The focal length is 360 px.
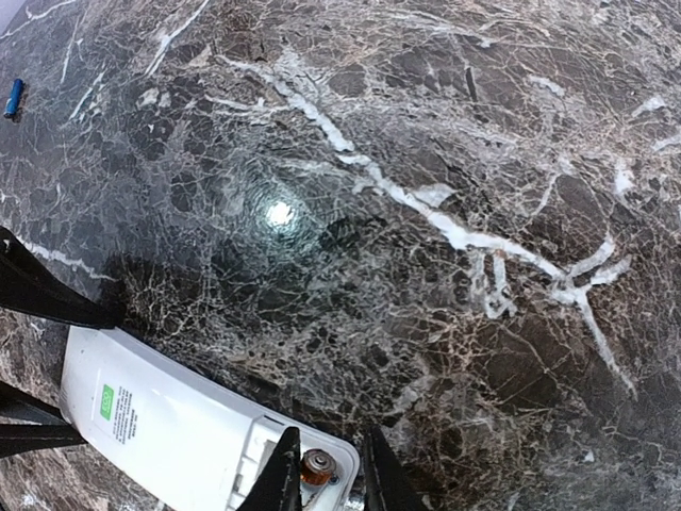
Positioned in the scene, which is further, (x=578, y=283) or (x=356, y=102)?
(x=356, y=102)

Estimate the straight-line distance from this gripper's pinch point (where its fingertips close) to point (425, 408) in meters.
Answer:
0.04

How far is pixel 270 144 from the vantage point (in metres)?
0.14

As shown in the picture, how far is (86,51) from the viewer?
8.02 inches

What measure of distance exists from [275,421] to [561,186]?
127 millimetres

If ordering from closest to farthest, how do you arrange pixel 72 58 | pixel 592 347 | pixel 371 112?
pixel 592 347, pixel 371 112, pixel 72 58

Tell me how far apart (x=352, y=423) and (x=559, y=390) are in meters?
0.07

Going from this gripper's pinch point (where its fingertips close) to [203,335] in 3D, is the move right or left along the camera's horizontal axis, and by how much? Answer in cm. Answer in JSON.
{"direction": "left", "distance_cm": 5.0}

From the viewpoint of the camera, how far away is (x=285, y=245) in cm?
13.2

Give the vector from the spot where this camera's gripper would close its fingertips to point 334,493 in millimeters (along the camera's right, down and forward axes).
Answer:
(1, 25, 8)

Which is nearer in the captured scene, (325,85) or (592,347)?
(592,347)

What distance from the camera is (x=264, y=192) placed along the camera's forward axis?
0.14m

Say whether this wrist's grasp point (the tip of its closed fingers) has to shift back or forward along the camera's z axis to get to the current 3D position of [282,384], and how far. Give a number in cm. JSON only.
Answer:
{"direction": "forward", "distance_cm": 3.0}

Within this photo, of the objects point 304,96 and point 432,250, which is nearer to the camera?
point 432,250

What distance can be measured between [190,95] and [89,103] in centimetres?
9.2

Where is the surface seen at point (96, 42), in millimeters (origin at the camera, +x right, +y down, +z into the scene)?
(-176, -161, 202)

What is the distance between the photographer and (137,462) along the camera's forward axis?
0.12 meters

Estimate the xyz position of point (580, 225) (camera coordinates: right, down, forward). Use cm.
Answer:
(8.6, -1.1, 10.5)

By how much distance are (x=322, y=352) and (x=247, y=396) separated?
34 millimetres

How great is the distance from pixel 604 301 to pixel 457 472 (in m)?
0.08

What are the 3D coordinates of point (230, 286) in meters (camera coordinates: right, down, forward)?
(-0.038, 0.012, 0.135)

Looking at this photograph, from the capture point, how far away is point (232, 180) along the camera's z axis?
143mm

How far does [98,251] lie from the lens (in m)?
0.16

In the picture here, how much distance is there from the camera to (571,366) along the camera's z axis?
9.9 centimetres

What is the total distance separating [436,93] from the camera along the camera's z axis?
0.13 metres

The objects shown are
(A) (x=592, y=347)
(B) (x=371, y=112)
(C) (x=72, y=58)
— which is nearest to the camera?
(A) (x=592, y=347)

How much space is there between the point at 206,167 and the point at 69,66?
19.6cm
